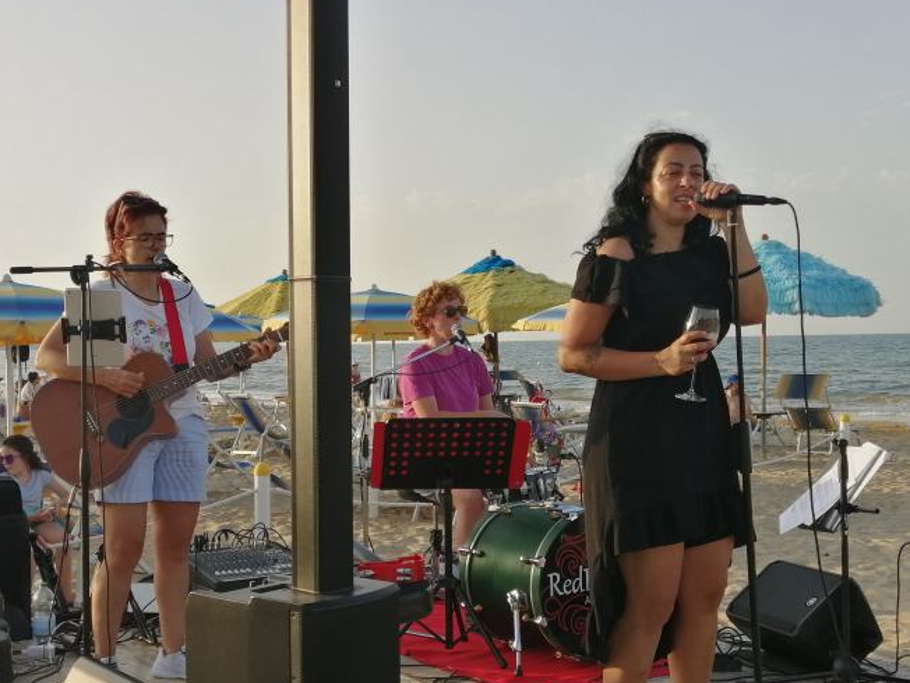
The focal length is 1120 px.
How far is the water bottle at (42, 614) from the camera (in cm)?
503.5
